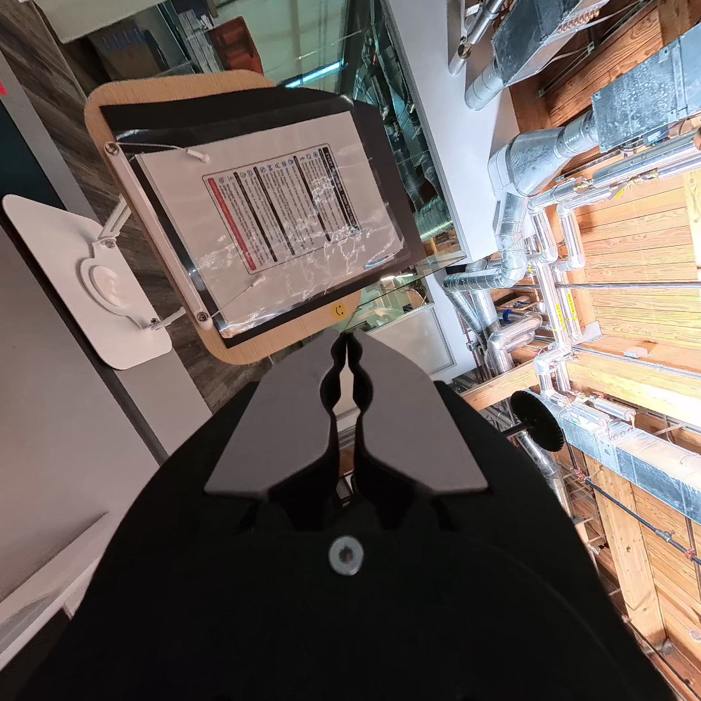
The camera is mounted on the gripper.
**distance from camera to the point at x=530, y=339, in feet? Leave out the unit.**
11.1

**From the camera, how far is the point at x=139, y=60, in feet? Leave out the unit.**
8.3

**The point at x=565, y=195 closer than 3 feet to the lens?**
no

